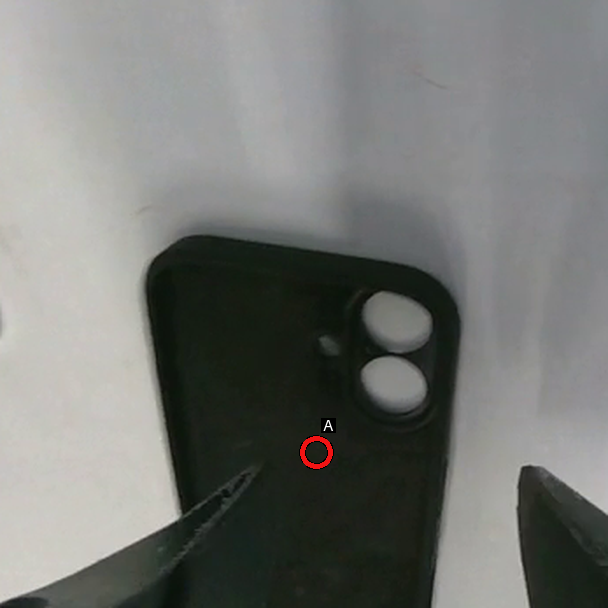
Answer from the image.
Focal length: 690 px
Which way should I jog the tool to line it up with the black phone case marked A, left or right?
left
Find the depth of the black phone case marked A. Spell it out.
eighteen centimetres
